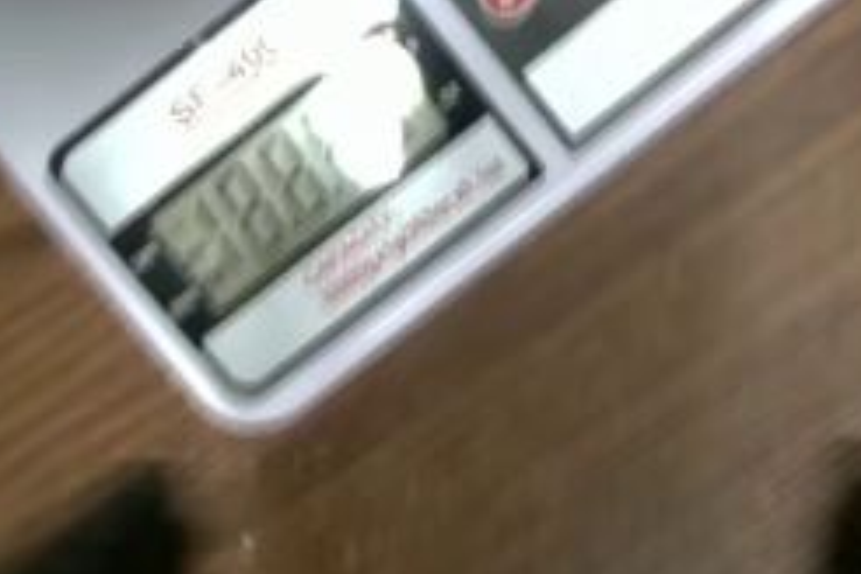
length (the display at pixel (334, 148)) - 5.3 centimeters
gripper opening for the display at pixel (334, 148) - 2.1 centimeters
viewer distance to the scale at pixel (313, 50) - 19.5 centimeters
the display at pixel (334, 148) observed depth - 19.7 centimeters
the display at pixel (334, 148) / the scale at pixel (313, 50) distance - 1.7 centimeters
